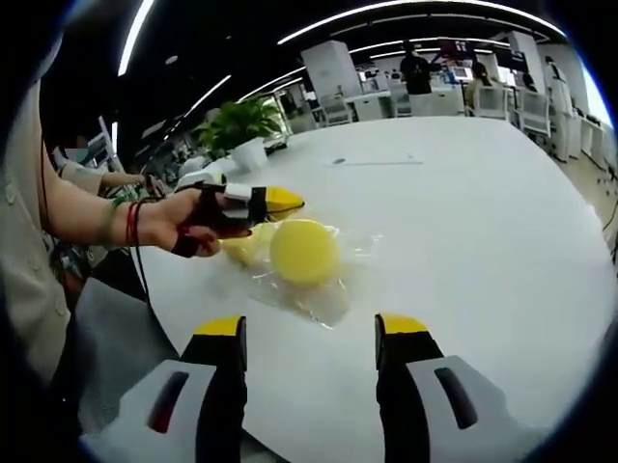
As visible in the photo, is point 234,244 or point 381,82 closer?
point 234,244

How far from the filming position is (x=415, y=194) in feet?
1.097

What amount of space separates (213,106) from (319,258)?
6.473m

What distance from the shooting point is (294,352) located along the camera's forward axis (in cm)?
19.0

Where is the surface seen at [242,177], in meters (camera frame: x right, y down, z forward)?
(-0.290, -0.217, 0.829)

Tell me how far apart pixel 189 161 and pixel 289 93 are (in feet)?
19.383

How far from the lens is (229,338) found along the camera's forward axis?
0.079 metres

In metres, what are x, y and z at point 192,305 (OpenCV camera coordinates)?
(-0.207, 0.136, 0.298)

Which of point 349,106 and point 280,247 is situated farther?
point 349,106

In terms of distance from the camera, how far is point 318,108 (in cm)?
310.5

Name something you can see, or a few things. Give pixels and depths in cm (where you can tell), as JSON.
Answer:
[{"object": "round yellow silicone block", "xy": [303, 249], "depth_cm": 22.9}, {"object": "white round table", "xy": [483, 231], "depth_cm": 21.2}, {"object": "clear plastic wrapper", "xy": [323, 295]}, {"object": "potted plant", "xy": [242, 123], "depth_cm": 71.7}]

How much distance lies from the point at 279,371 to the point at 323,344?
56 millimetres

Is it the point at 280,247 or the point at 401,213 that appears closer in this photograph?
the point at 280,247

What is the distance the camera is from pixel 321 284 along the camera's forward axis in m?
0.255

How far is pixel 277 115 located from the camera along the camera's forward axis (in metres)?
0.803

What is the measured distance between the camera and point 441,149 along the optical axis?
44.5 centimetres

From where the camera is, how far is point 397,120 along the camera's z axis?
84.3cm

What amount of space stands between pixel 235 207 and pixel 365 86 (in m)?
5.738
